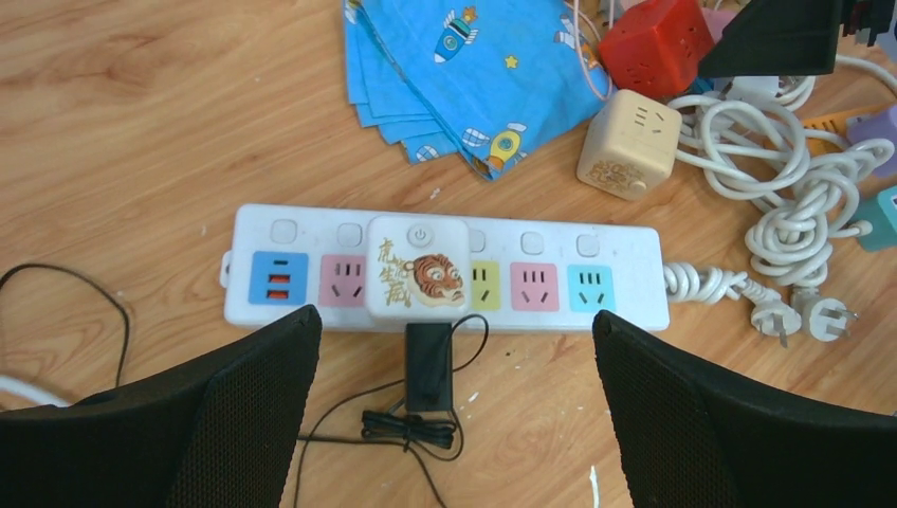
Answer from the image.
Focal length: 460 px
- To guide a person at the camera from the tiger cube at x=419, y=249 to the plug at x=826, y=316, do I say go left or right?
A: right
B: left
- A: right
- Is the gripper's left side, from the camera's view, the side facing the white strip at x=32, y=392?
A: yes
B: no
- A: yes
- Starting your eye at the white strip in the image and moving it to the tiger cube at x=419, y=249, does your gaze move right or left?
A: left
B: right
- B: right
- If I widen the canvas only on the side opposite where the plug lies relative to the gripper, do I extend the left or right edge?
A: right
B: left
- B: left
